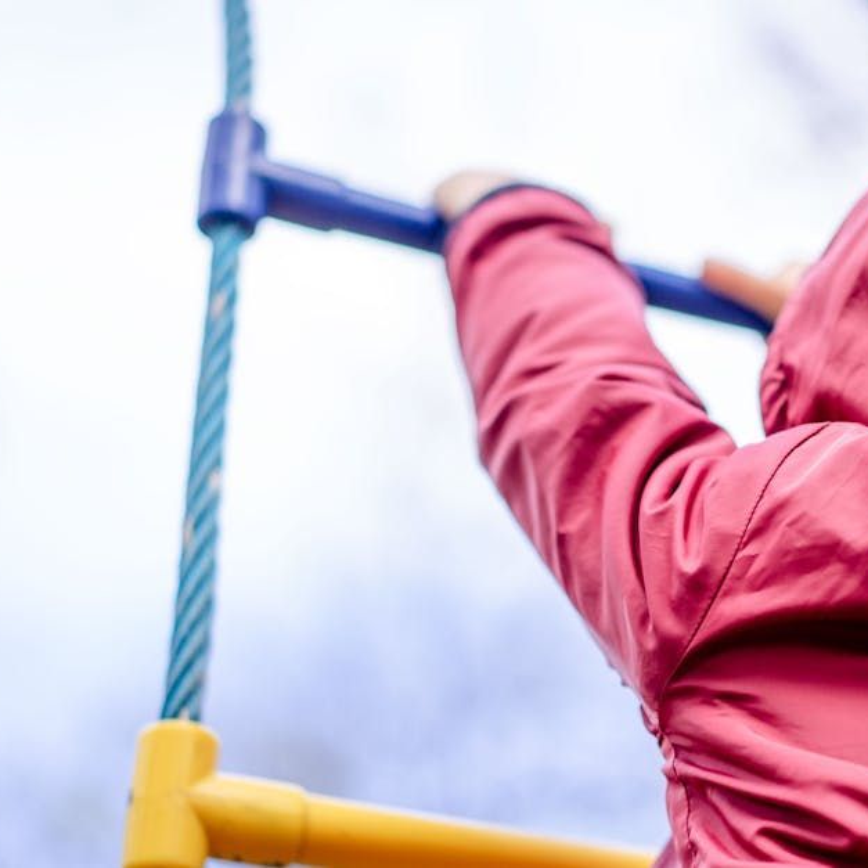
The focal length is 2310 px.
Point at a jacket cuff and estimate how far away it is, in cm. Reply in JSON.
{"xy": [511, 209], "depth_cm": 113.6}
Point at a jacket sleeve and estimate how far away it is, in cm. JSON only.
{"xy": [591, 428], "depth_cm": 96.0}
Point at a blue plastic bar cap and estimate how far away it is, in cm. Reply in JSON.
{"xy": [233, 173], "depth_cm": 122.7}
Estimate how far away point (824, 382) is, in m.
0.933
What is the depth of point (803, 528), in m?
0.853
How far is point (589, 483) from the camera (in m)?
0.951
